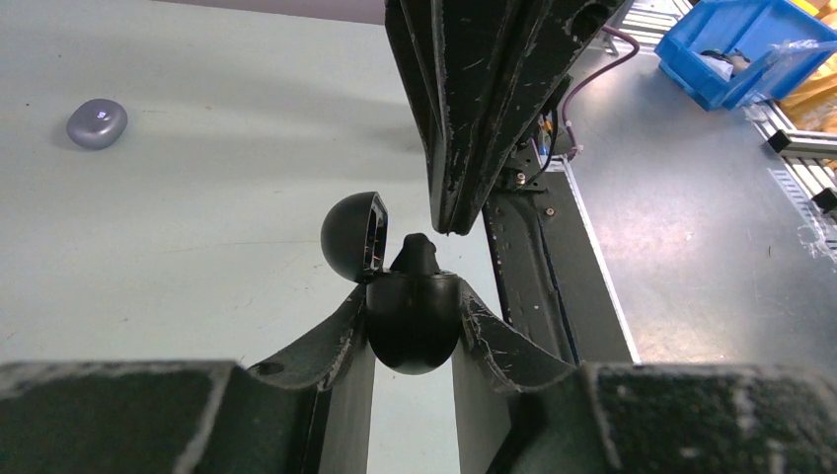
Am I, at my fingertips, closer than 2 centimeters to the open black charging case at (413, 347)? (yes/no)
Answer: No.
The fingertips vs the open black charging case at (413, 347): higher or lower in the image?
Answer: Higher.
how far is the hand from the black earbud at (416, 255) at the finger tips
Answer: ~3.8 centimeters.
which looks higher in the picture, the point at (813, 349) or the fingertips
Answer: The fingertips.
